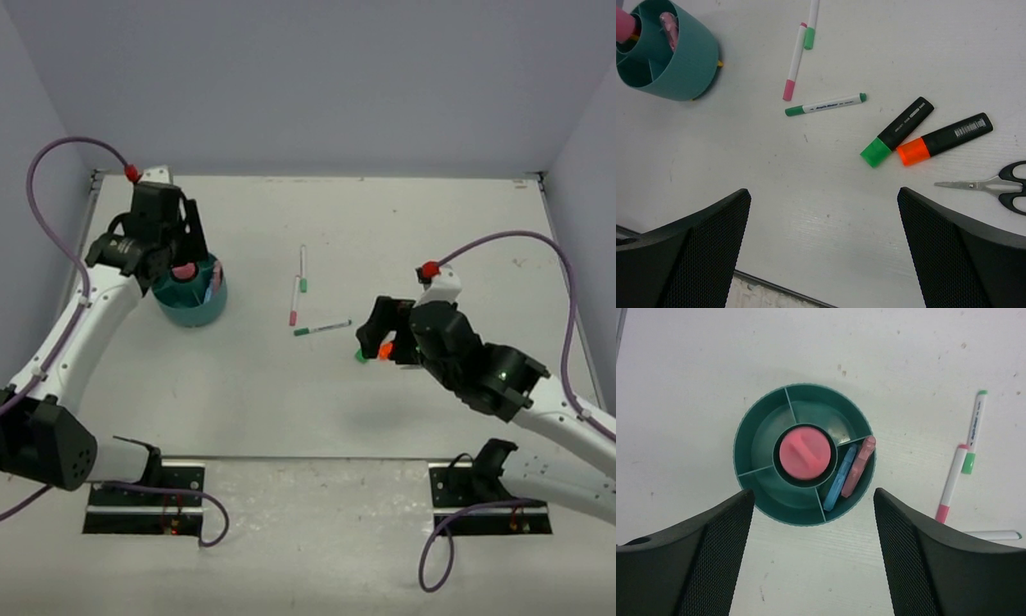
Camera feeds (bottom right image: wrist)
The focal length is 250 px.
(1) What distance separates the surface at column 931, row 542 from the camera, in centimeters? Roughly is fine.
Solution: approximately 7 centimeters
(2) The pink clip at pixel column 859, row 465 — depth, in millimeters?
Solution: approximately 261 millimeters
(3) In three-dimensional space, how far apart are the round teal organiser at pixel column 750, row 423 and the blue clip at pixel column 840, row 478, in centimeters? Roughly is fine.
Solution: approximately 12 centimeters
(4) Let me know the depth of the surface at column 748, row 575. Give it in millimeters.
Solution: approximately 354 millimeters
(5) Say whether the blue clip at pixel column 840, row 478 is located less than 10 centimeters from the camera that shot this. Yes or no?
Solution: no
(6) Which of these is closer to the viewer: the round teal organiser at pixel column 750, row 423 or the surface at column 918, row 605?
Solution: the surface at column 918, row 605
